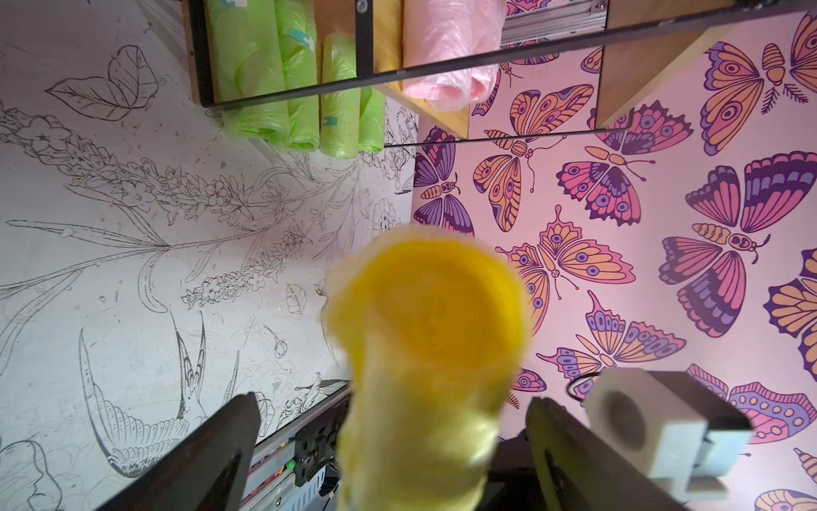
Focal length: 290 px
(1) Horizontal and vertical move so the jaws point at the lime green roll located at (375, 105)?
a) 1 inch right, then 3 inches down
b) 1 inch right, then 3 inches up
c) 1 inch left, then 3 inches up
d) 1 inch left, then 3 inches down
Solution: c)
(2) Tool tip moves 8 inches along its heading. Still short of the lime green roll located at (375, 105) afterwards?
a) Yes
b) No
Solution: a)
